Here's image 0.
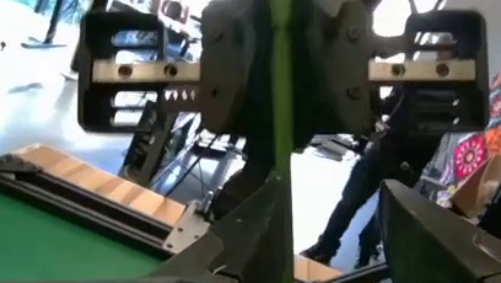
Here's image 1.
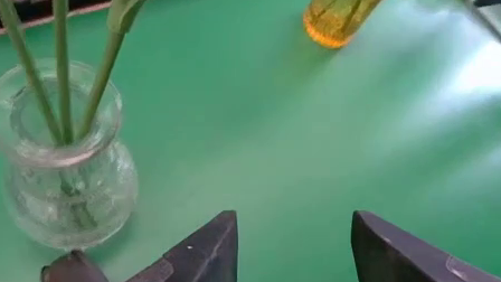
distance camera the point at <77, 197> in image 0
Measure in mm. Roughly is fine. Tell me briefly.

Roughly 682 millimetres.

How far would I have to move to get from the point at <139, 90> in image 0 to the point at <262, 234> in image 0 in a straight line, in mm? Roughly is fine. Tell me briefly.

roughly 126 millimetres

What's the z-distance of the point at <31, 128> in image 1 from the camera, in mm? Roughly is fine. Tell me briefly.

About 151 millimetres from the camera.

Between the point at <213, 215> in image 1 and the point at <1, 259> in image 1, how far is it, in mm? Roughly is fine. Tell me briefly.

Around 145 millimetres.

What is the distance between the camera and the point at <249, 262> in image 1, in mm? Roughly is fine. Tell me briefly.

Roughly 285 millimetres from the viewpoint.

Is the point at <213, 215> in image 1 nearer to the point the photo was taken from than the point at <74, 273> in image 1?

no

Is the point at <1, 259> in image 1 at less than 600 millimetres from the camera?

yes

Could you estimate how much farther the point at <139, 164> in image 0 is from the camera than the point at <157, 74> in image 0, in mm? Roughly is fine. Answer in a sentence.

My estimate is 2364 millimetres.

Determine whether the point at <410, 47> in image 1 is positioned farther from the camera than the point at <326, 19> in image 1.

yes

